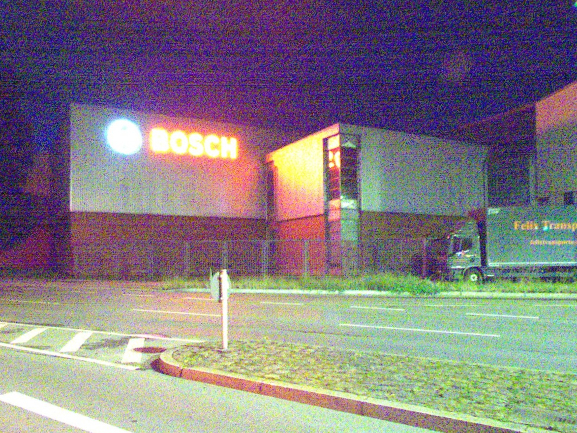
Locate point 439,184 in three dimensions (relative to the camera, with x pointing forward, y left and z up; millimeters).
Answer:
(36043, -10518, 2174)

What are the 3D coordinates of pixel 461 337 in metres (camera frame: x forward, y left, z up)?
(8.76, -2.99, -2.05)

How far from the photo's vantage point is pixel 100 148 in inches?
1316

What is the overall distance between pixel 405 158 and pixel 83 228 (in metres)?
22.4

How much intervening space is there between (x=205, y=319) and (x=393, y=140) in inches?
1015

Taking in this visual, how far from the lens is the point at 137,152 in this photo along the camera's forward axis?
34837 millimetres

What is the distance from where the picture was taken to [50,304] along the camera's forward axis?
47.1 feet

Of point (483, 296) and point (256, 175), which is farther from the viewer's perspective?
point (256, 175)

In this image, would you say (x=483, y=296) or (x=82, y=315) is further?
(x=483, y=296)

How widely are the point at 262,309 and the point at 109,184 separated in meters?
24.0

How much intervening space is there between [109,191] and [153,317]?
24438 millimetres

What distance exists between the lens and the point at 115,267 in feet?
98.5

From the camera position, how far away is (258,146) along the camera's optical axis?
4031cm

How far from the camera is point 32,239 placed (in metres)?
44.7

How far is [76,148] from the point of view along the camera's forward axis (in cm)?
3260

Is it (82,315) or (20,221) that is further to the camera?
(20,221)

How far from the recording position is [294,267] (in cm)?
3562

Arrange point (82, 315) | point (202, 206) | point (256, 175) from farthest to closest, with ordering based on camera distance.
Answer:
1. point (256, 175)
2. point (202, 206)
3. point (82, 315)

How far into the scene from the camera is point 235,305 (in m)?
14.2

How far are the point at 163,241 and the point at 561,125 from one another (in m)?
27.1

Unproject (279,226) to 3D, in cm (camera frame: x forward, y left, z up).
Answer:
(3769, 73, -73)

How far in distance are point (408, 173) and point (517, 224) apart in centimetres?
1066

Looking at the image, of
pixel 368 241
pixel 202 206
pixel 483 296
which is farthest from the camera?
pixel 202 206
